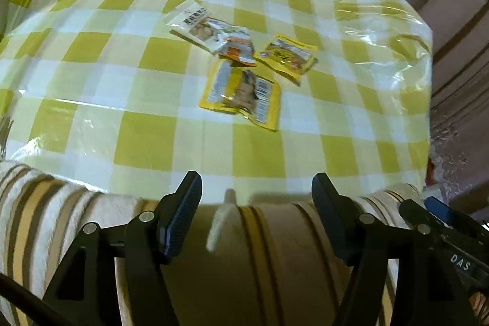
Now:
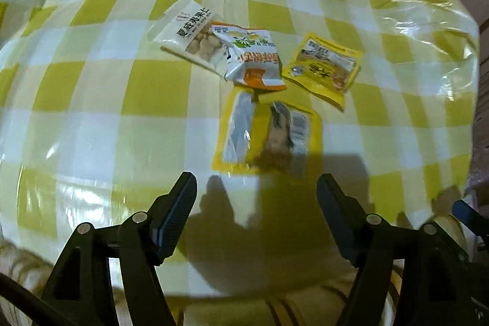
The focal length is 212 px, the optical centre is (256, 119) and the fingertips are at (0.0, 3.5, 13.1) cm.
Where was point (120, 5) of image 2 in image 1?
[138, 0]
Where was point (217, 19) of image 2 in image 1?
[212, 15]
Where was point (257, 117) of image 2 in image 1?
[233, 74]
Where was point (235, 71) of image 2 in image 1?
[221, 47]
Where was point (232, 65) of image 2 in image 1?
[219, 44]
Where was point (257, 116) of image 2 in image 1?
[232, 74]
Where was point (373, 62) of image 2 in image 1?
[331, 59]
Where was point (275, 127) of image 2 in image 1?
[244, 83]
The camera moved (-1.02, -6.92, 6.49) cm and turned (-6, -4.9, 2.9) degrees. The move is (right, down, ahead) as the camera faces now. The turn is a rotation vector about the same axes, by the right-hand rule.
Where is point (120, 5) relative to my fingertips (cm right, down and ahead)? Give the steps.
In image 1: (138, 0)
Lens distortion: too large to triangulate
Depth by eye ≈ 18.6 cm
Right of the camera ≈ -16.3 cm
Down from the camera ≈ -13.6 cm
Offset = (right, down, depth) - fingertips = (-16.3, -13.6, 18.6) - (0.0, 3.5, 13.1) = (-16.3, -17.1, 5.5) cm
If I closed now, would that point be between the fingertips? no
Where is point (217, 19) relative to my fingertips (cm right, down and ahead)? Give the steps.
In image 1: (212, 15)
Lens distortion: too large to triangulate
Depth by eye ≈ 18.1 cm
Right of the camera ≈ -3.6 cm
Down from the camera ≈ -9.5 cm
Offset = (right, down, depth) - fingertips = (-3.6, -9.5, 18.1) - (0.0, 3.5, 13.1) = (-3.6, -13.0, 5.0) cm
If I closed now, would that point be between the fingertips? no
